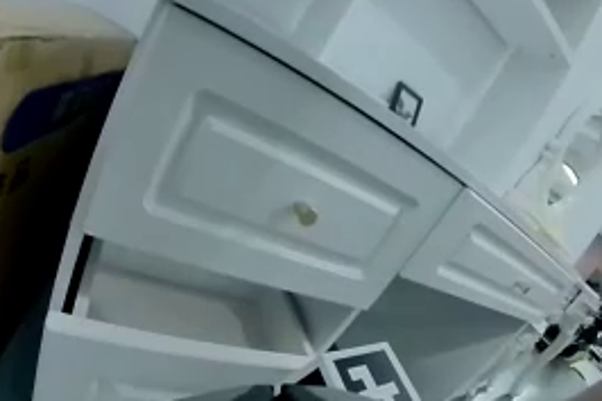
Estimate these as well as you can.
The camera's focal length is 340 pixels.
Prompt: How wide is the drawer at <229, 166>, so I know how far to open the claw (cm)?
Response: 21.3

